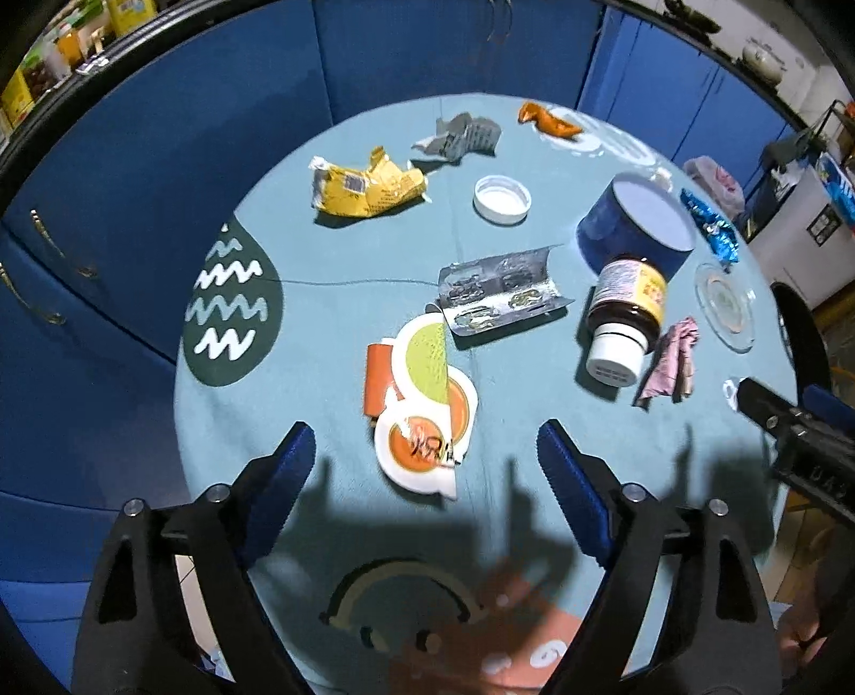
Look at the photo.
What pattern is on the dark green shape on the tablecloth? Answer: It has wavy zigzag lines in white and light blue.
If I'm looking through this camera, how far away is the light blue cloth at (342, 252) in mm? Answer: 198mm
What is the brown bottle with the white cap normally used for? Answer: It is normally used to hold pills or supplements.
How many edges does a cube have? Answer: Twelve edges
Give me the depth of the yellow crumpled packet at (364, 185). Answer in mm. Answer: 200mm
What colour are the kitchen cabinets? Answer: The cabinets are blue.
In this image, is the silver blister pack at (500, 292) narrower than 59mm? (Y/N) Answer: Y
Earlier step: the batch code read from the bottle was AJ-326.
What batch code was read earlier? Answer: The batch code read earlier was AJ-326.
